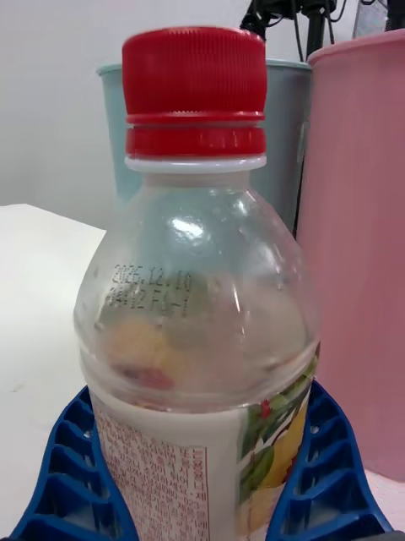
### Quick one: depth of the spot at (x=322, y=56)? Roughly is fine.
15 centimetres

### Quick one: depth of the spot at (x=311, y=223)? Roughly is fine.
18 centimetres

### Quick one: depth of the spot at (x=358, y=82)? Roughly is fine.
13 centimetres

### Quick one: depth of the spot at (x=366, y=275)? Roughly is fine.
16 centimetres

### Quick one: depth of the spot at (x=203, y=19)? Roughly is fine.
167 centimetres

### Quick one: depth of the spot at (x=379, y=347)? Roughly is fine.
16 centimetres

